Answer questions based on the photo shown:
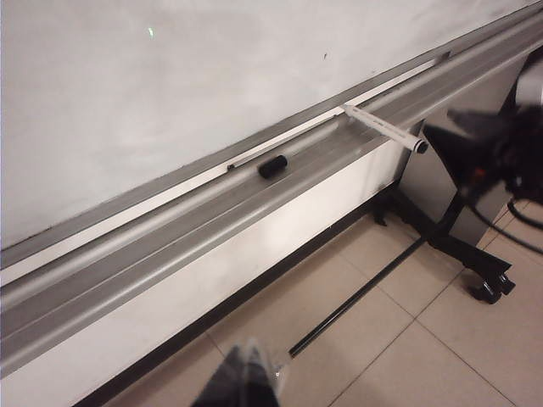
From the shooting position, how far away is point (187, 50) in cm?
29.9

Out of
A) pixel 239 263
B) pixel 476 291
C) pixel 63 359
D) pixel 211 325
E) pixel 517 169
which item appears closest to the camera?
pixel 517 169

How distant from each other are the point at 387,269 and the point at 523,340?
1.837ft

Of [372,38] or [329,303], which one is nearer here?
[372,38]

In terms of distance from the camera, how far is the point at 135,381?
1.181 meters

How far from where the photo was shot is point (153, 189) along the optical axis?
0.361 metres

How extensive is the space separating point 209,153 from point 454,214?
1.242 metres

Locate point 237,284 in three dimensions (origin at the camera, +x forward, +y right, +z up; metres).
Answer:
(1.269, -0.137, -0.264)

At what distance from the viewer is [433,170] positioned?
1455 mm

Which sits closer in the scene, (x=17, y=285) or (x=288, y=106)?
(x=17, y=285)

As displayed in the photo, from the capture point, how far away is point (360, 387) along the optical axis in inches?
47.42

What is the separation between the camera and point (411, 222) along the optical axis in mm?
1572

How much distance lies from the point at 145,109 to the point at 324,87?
0.227 m

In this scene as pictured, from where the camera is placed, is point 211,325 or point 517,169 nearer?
point 517,169

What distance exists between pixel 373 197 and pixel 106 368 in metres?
1.153

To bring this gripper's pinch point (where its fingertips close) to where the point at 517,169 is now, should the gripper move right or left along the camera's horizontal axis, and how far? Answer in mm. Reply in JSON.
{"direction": "right", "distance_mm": 229}

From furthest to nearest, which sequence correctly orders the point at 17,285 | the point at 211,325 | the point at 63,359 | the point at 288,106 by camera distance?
the point at 211,325 > the point at 63,359 > the point at 288,106 > the point at 17,285

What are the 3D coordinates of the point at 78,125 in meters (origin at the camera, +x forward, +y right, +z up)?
(0.276, -0.143, 0.057)

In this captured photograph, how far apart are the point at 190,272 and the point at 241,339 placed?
1.296ft

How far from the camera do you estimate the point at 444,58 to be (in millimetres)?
628

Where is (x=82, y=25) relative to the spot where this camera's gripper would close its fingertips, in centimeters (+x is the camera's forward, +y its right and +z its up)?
(14.4, -11.2, 14.8)

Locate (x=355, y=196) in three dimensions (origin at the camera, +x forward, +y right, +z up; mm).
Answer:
(1502, 298, 33)

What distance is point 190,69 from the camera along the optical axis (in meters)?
0.311

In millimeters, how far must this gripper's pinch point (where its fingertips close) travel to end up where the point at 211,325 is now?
1292

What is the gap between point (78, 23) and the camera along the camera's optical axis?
236mm

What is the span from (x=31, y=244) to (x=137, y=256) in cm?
8.1

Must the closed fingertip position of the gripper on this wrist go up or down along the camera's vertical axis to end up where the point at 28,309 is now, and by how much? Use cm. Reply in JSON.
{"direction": "down", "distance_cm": 4.5}
